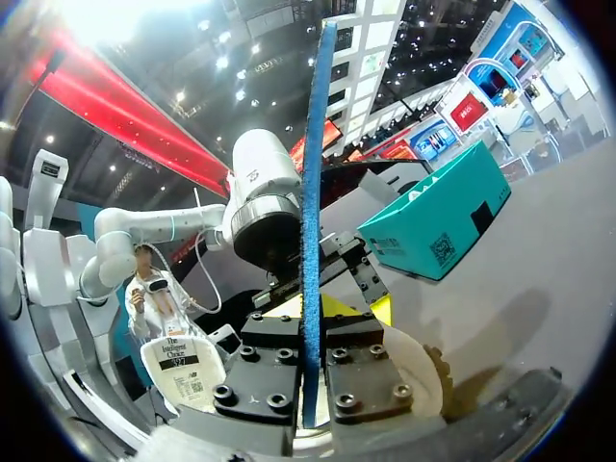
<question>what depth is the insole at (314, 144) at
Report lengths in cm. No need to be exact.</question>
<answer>8 cm or so.</answer>
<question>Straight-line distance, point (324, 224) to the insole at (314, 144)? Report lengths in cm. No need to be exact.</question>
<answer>About 253 cm.</answer>
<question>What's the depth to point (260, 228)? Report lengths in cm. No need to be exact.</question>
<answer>It's roughly 16 cm from the lens.</answer>
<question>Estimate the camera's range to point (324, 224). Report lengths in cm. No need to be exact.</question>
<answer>Roughly 260 cm from the viewpoint.</answer>
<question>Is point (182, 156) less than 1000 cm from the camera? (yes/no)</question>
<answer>Yes</answer>
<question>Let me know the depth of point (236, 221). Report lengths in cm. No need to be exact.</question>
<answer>Roughly 17 cm from the viewpoint.</answer>
